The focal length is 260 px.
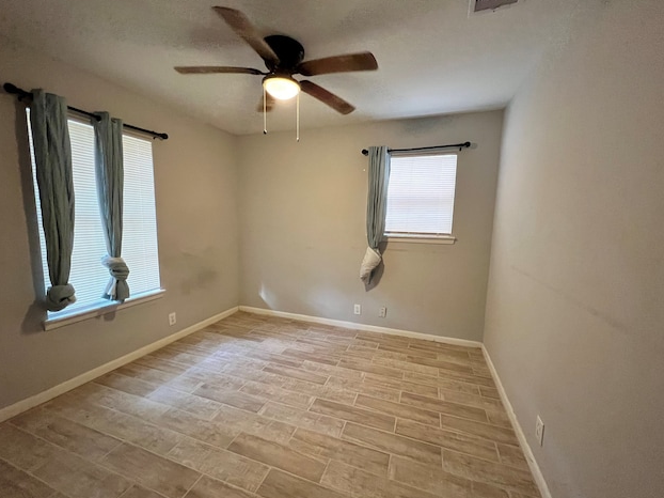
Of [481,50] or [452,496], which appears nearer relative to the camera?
[452,496]

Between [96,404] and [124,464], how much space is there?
2.38 feet

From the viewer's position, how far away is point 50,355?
1914 mm

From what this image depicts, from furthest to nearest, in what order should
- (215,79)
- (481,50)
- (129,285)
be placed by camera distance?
1. (129,285)
2. (215,79)
3. (481,50)

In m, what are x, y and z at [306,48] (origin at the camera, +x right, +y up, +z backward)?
(-0.17, 1.32, -1.69)

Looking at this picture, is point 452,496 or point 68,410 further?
point 68,410

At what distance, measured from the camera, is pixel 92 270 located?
2.16m

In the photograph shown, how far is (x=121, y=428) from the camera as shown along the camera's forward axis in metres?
1.69

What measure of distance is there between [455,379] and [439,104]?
2553mm

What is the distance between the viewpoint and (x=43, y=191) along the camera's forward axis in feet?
5.71

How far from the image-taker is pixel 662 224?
0.76 meters

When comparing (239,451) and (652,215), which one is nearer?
(652,215)

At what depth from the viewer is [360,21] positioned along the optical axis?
1448mm

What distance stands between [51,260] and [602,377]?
3113mm

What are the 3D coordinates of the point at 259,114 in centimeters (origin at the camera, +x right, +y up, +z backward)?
(-79, 146, -281)

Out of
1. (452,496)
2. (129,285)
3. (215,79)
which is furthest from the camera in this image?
(129,285)

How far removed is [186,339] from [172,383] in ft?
2.78

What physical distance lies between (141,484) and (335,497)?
1009 mm

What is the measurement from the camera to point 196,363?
2.46 metres

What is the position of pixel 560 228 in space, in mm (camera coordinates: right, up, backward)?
(1194, 110, -1350)

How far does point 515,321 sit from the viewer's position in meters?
1.92

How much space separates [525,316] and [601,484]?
952 mm

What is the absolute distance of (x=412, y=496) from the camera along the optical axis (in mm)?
1308
